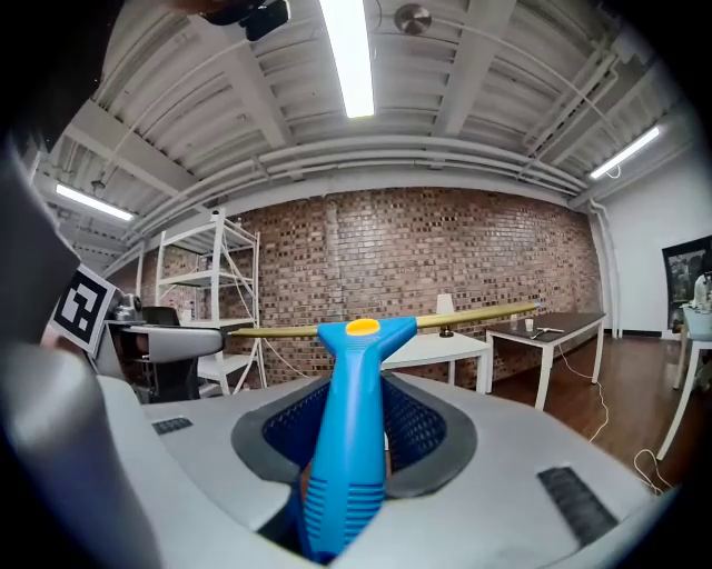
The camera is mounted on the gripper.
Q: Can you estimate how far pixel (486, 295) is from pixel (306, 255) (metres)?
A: around 1.97 m
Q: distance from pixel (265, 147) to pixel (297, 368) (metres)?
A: around 2.52 m
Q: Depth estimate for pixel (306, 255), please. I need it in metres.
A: around 1.70 m
